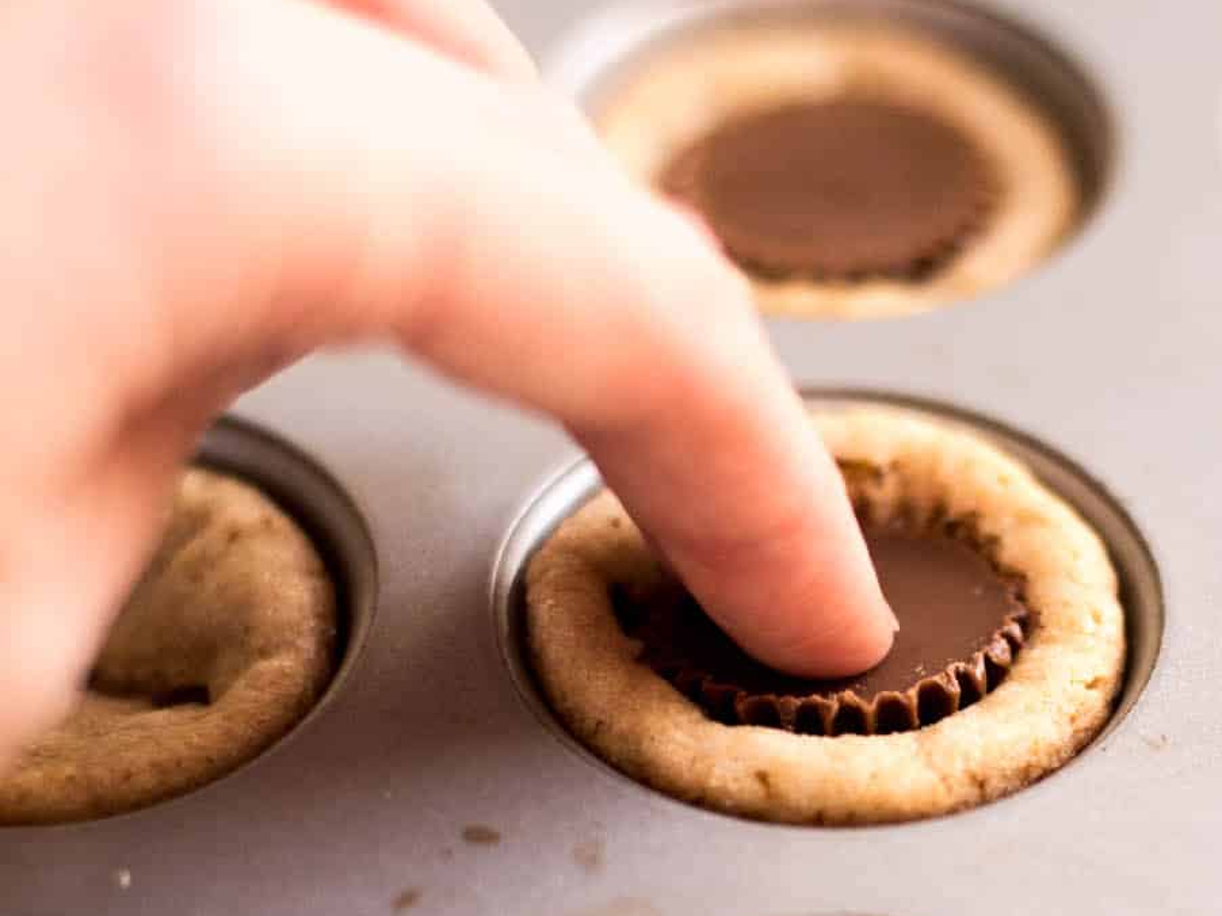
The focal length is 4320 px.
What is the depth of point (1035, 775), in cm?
30.7
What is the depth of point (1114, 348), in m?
0.337
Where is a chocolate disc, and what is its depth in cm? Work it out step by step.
Location: (882, 697)
Edge pixels: (664, 678), (1026, 617)
Size in pixels = √((1026 - 664)² + (678 - 617)²) = 367 px
Real size ≈ 2.6 cm
Distance = focal length × real size / size in pixels = 4320 × 2.6 / 367 = 30.6 cm
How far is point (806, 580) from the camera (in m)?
0.293
